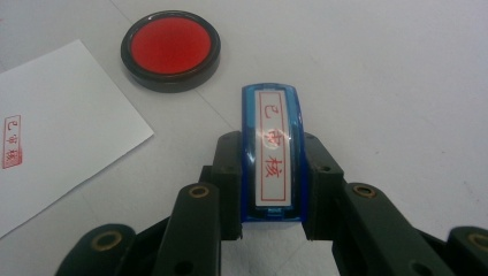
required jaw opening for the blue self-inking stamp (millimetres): 22
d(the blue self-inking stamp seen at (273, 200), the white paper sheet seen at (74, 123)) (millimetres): 141
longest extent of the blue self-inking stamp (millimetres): 52
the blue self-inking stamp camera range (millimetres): 85
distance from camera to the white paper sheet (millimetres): 157
